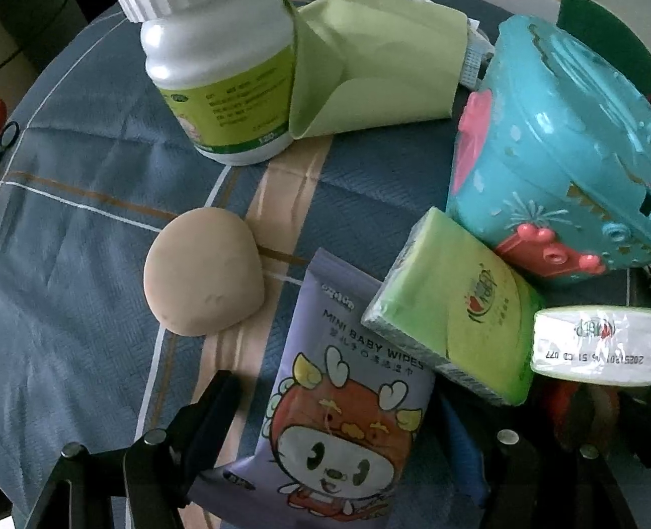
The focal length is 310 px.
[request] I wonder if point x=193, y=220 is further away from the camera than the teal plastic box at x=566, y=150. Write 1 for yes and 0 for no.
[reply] 1
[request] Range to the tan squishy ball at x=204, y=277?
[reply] Approximately 103 mm.
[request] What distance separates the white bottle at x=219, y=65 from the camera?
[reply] Approximately 80 mm.
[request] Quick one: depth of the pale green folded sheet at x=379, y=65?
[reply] Approximately 143 mm.
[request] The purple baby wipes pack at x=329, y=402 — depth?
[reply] Approximately 79 mm.
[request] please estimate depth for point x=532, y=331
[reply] Approximately 90 mm.
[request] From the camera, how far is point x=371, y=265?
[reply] Approximately 120 mm.
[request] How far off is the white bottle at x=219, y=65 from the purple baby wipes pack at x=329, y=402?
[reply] Approximately 108 mm.
